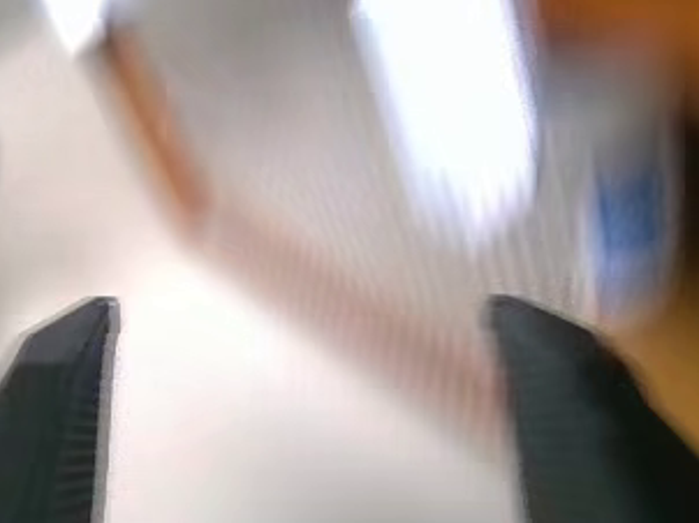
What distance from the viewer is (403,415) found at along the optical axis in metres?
0.310

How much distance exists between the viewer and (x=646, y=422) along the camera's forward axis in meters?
0.088

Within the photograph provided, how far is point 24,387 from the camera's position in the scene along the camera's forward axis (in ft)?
0.274

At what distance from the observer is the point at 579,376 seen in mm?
94

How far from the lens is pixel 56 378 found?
85 mm

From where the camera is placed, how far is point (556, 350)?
0.323ft

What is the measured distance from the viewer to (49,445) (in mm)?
77

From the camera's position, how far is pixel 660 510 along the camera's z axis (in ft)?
0.262

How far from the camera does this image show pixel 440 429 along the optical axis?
12.04 inches
